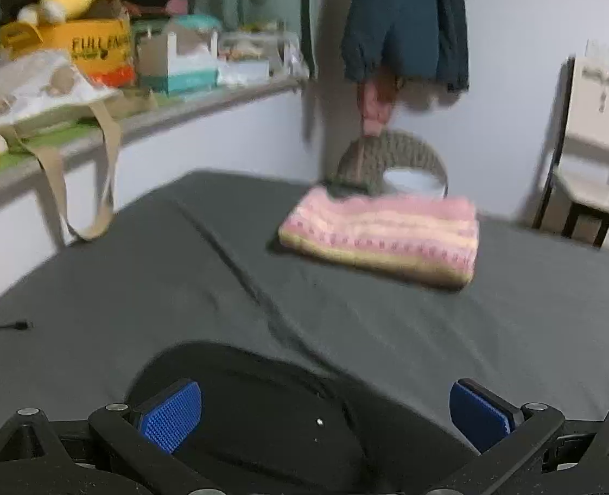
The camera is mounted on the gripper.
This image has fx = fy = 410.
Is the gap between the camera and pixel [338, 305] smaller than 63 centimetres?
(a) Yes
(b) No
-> a
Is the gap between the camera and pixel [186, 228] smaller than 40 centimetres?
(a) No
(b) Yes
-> a
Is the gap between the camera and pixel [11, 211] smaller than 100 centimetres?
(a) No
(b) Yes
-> b
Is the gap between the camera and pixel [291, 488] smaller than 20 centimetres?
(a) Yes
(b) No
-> b
